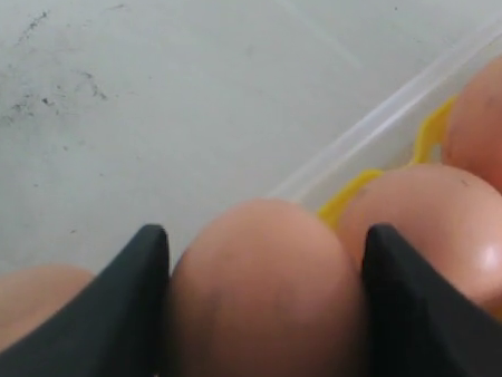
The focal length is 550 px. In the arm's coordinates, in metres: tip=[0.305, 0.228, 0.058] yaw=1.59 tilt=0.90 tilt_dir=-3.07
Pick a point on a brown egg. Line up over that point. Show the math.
Brown egg: pixel (261, 321)
Where the gripper would land: (268, 265)
Offset right in the image ≈ 0.001 m
Offset up in the image ≈ -0.017 m
Image right, in the arm's axes = (cos(yaw), sin(yaw)) = (cos(1.59), sin(1.59)) = (-0.019, 1.000)
Image up, in the arm's axes = (-sin(yaw), cos(yaw)) = (-1.000, -0.019)
Move = offset right · image right + offset up · image up = 0.001 · (-0.019, 1.000) + (-0.017) · (-1.000, -0.019) = (0.017, 0.001) m
Target = tip + move = (0.305, 0.228) + (0.017, 0.001) = (0.322, 0.229) m
Length of the move = √(0.017² + 0.001²) = 0.017 m
Lined up before moving (within 0.02 m)? 0.017 < 0.02, so yes
